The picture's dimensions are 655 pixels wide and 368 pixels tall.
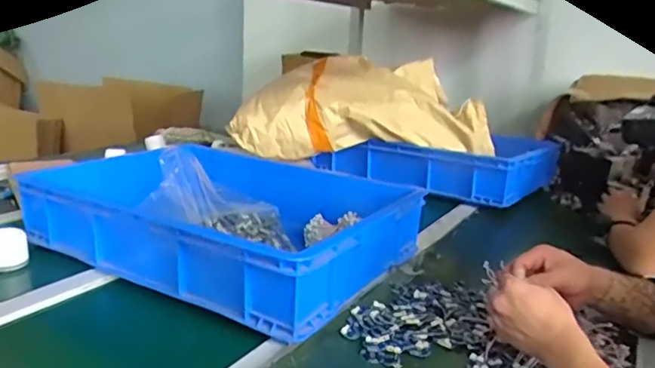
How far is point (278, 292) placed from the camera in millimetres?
653

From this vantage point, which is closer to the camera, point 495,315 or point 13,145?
point 495,315

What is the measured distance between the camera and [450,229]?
114.5cm

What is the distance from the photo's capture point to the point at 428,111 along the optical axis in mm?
1359

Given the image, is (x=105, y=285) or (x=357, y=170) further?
(x=357, y=170)

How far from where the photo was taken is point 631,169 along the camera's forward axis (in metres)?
1.496

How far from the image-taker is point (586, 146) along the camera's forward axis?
5.206 feet

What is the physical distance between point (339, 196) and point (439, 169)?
0.367 meters

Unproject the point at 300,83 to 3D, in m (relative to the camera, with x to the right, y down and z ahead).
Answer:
(-0.068, -0.257, 1.367)

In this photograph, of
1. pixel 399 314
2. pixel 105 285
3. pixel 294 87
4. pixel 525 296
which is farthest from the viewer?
pixel 294 87

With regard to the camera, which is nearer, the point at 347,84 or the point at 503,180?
the point at 503,180

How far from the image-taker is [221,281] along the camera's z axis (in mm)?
698

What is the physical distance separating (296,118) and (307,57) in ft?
3.225

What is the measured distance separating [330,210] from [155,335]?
41.7 cm

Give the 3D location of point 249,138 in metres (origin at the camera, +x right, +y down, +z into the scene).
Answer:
(-0.195, -0.114, 1.335)

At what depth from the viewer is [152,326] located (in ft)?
2.650

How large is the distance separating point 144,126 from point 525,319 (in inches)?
81.97

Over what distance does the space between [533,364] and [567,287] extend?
0.501 ft

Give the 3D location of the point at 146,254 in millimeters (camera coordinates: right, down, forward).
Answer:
(-262, 102, 774)

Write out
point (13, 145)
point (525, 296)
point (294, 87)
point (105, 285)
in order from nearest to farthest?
point (525, 296), point (105, 285), point (294, 87), point (13, 145)

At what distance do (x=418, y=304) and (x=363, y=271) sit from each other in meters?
0.098

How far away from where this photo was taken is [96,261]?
82.7 centimetres

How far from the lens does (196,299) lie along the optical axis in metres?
0.733
